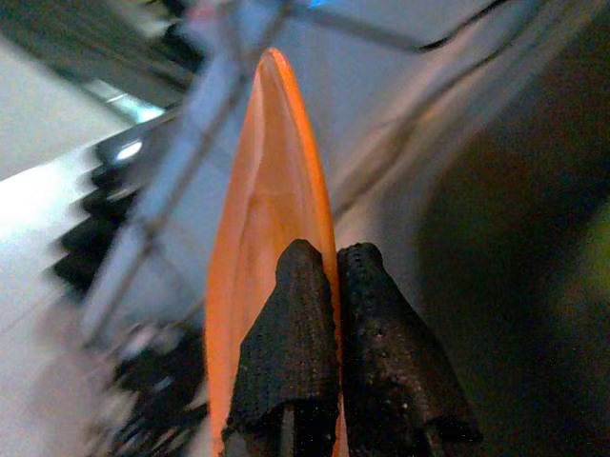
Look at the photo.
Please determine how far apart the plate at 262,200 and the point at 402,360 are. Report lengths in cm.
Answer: 13.1 cm
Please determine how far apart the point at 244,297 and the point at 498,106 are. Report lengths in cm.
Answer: 25.9 cm
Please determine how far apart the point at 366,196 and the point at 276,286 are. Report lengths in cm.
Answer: 38.4 cm
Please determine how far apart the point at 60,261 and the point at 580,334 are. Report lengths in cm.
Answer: 81.6 cm
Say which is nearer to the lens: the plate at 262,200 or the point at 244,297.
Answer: the plate at 262,200
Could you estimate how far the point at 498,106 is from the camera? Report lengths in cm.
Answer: 31.3 cm
